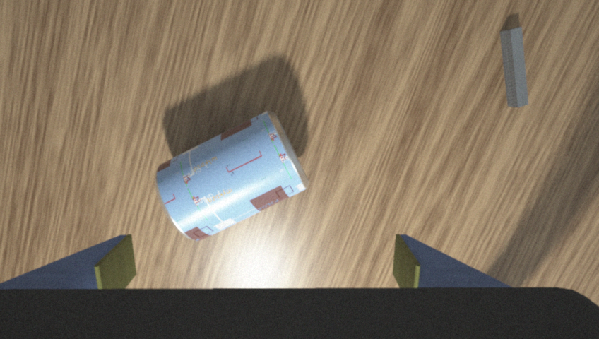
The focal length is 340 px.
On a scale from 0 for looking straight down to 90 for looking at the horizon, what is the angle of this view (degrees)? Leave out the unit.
16
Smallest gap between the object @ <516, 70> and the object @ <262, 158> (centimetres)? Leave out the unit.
21
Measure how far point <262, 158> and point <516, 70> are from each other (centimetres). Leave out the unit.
25
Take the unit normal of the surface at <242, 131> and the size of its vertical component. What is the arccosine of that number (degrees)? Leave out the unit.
64
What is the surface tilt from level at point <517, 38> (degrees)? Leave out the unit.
0
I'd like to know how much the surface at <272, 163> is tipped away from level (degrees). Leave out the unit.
6
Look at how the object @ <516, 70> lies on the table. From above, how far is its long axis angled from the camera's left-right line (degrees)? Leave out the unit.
74
